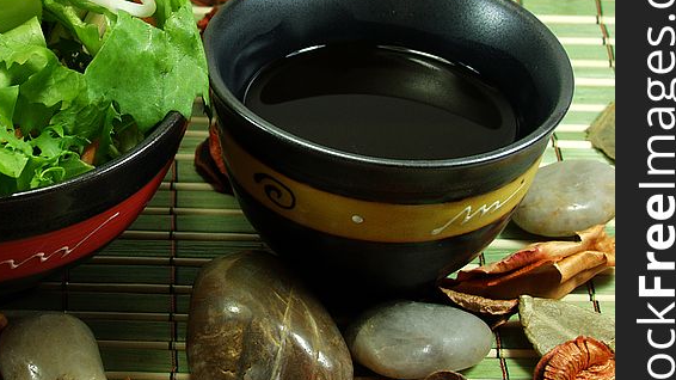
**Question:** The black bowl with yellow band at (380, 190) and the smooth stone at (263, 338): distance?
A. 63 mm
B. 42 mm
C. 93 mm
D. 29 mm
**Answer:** B. 42 mm

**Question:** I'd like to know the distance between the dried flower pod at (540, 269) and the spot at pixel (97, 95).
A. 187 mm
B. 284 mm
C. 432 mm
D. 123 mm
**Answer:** D. 123 mm

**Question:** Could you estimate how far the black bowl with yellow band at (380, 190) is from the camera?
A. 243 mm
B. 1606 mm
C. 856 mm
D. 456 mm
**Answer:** D. 456 mm

